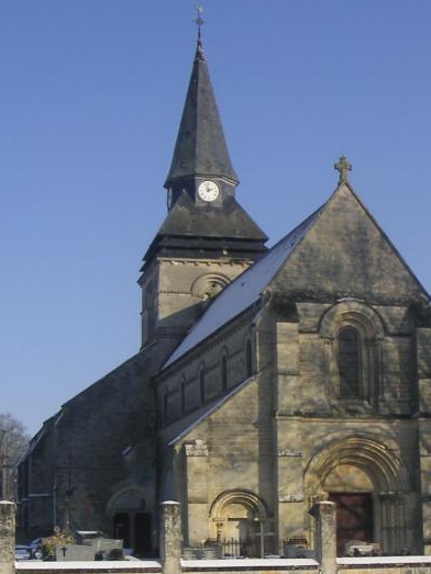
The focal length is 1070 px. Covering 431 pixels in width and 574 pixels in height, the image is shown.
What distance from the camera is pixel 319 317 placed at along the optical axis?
31.4 m

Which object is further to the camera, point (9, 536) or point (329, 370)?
point (329, 370)

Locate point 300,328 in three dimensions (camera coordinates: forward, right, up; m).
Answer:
(31.13, 2.49, -1.22)

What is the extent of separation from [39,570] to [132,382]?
74.3 ft

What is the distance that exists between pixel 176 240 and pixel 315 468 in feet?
58.3

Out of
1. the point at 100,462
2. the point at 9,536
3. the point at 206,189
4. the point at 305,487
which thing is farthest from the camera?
the point at 206,189

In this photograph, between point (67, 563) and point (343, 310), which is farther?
point (343, 310)

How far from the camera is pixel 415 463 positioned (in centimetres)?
3095

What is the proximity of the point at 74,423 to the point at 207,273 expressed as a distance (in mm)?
9407

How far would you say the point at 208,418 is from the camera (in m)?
29.9

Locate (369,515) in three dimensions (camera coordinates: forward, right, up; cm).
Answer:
(3106, 458, -676)

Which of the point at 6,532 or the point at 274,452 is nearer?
the point at 6,532

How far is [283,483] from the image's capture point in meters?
29.3

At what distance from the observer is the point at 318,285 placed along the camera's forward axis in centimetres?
3195

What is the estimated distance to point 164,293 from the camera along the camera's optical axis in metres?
45.5

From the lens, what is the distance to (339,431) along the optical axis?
3068 centimetres

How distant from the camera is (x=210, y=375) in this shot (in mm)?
36138

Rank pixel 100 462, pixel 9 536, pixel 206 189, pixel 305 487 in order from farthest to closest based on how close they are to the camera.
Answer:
pixel 206 189, pixel 100 462, pixel 305 487, pixel 9 536

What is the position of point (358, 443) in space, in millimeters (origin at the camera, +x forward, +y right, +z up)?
(30739, 4181, -4566)

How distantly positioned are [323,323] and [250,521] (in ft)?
20.4

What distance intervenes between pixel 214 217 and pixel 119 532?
1471cm

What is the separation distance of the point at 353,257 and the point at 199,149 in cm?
1666

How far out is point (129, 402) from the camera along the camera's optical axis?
1654 inches
